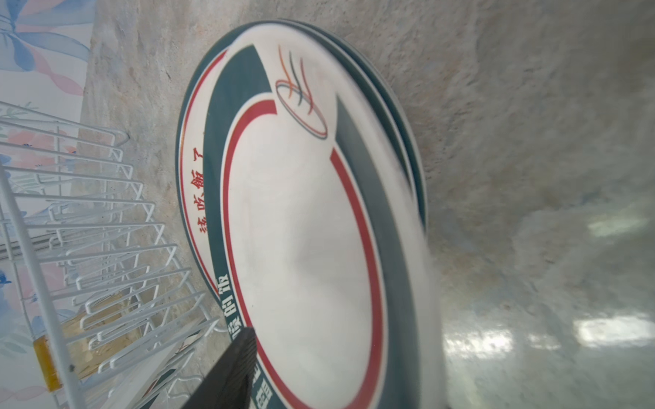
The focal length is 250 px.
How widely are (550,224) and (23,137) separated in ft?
2.296

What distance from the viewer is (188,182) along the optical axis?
17.9 centimetres

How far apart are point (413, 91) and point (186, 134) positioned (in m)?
0.144

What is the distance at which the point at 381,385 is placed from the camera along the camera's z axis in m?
0.094

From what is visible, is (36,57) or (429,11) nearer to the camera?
(429,11)

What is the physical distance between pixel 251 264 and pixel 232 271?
0.83 inches

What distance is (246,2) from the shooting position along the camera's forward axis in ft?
0.499

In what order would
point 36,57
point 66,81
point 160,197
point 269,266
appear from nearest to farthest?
point 269,266 < point 160,197 < point 36,57 < point 66,81

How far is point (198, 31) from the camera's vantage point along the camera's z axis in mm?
184

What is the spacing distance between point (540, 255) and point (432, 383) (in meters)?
0.068

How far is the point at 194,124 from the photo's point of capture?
0.519 ft

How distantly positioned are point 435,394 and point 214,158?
15.8cm

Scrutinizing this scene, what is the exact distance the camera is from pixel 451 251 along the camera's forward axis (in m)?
0.117

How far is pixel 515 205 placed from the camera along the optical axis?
3.96 inches

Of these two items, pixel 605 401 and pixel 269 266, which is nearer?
pixel 605 401

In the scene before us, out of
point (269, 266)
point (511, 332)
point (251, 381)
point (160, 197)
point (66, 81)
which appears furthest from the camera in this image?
point (66, 81)

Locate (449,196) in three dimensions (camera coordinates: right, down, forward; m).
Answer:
(0.053, -0.003, 0.113)

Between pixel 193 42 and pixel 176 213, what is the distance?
0.159m

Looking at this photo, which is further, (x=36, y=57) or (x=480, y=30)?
(x=36, y=57)

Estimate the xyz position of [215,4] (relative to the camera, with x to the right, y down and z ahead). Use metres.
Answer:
(-0.078, -0.131, 0.167)

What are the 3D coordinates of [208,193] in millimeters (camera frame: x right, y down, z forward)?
(-86, -8, 174)

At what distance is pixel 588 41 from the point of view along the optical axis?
0.082 meters

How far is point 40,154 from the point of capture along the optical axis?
17.79 inches
